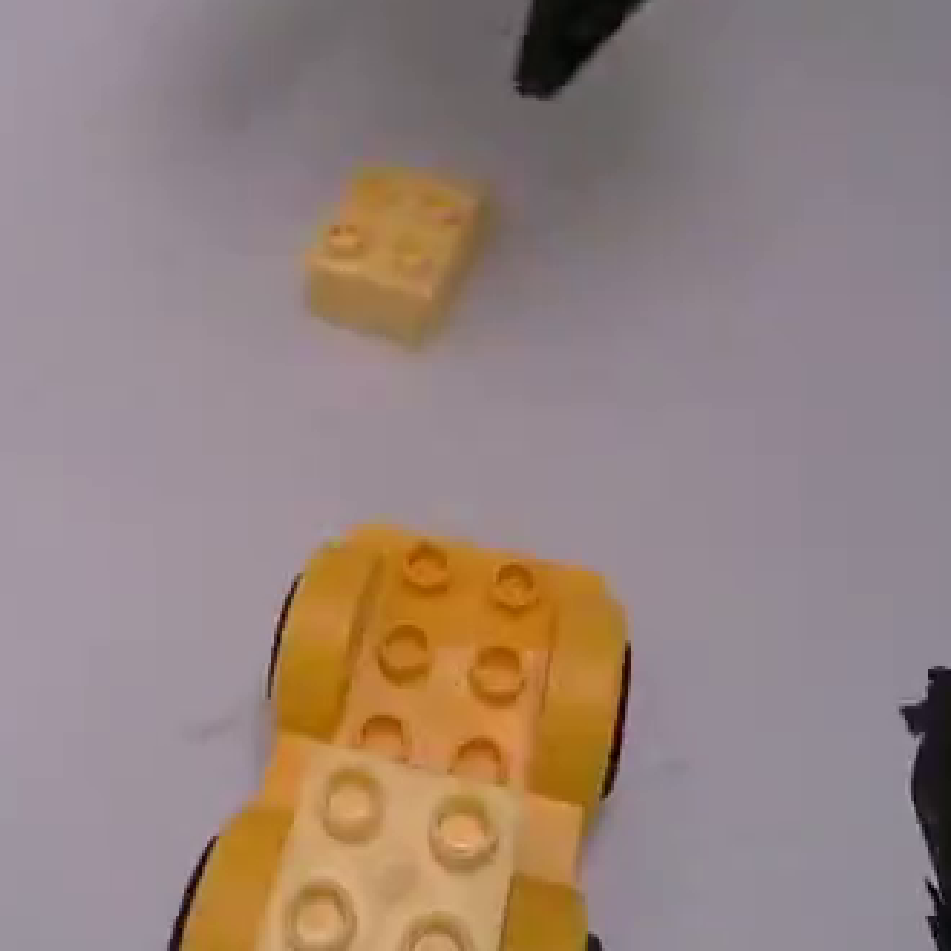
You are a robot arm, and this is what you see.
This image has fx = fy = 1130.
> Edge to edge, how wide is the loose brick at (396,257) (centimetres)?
That'd be about 3.5 centimetres.
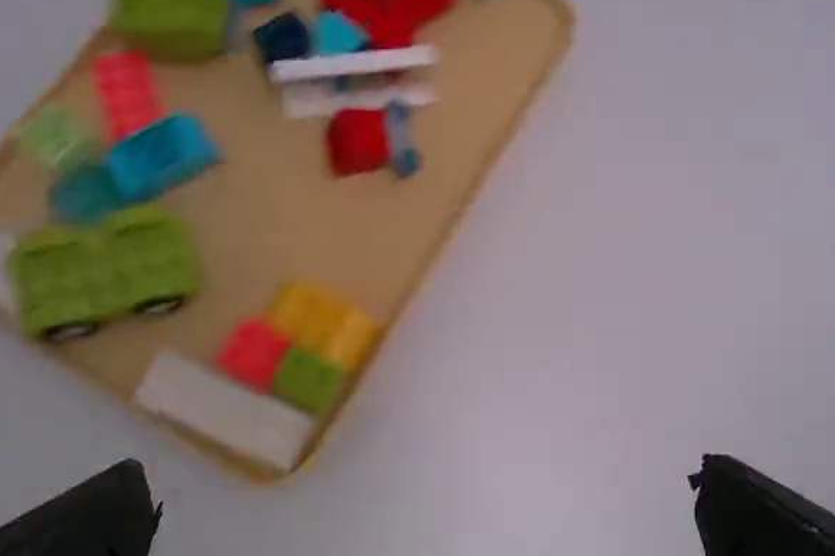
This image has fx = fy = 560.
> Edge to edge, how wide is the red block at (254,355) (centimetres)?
That'd be about 3.2 centimetres.
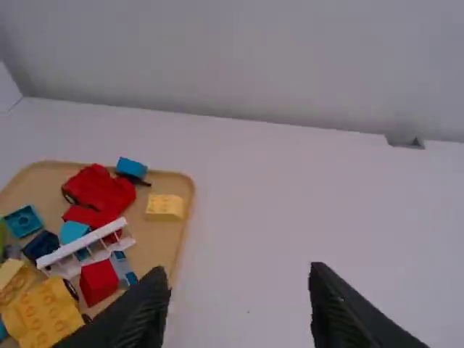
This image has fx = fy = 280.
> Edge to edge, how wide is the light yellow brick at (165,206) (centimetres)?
That'd be about 3.4 centimetres.
